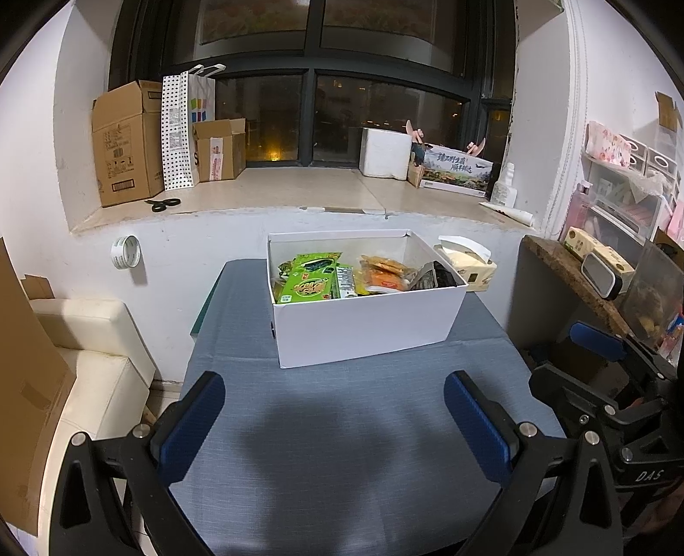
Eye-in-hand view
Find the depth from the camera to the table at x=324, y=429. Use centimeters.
28.6 centimeters
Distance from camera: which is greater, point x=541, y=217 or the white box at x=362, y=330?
Point x=541, y=217
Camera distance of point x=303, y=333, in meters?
0.328 meters
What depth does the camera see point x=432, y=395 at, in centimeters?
33.7 centimeters
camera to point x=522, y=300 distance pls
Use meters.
0.831 meters
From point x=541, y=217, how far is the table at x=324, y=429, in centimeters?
85.5 centimeters
